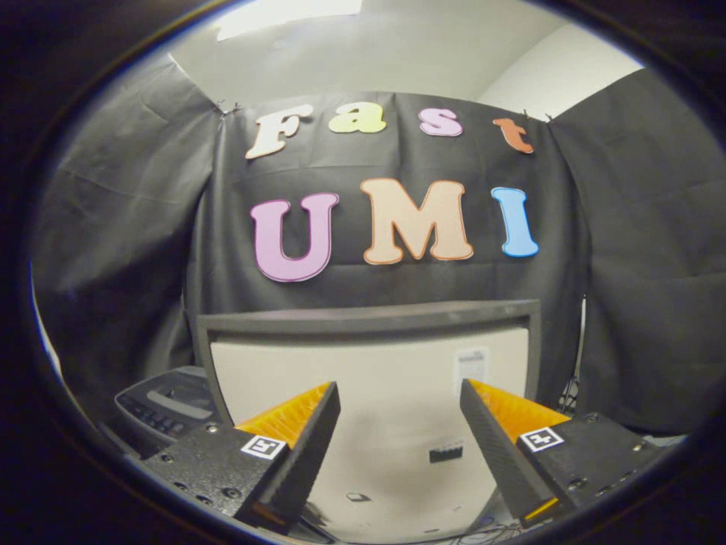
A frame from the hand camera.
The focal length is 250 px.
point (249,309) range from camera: 520 mm
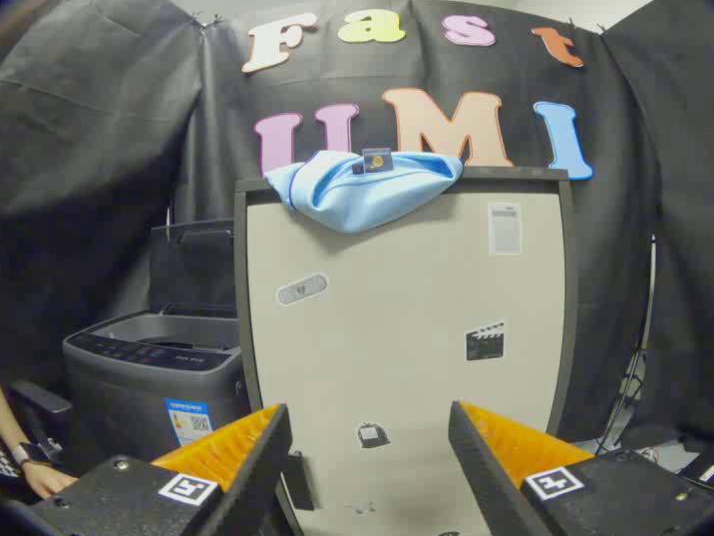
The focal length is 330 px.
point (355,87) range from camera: 757 mm
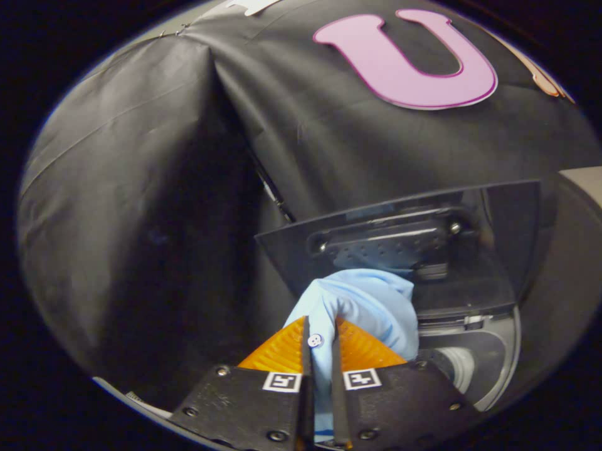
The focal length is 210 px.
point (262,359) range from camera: 83 mm
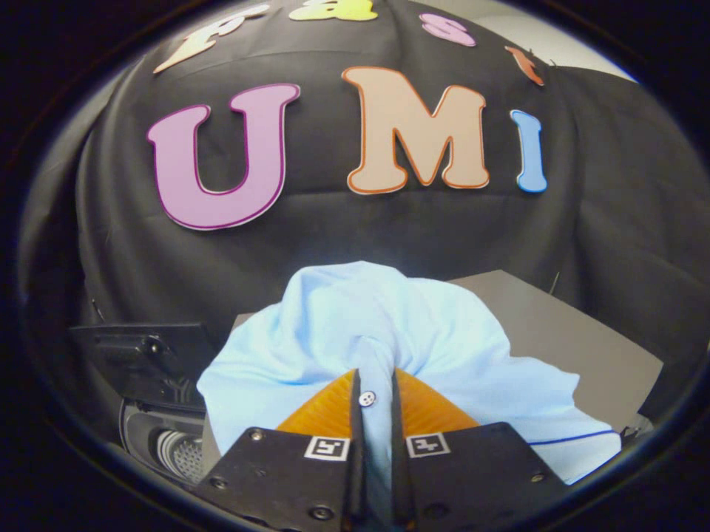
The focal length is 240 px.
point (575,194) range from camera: 510 mm
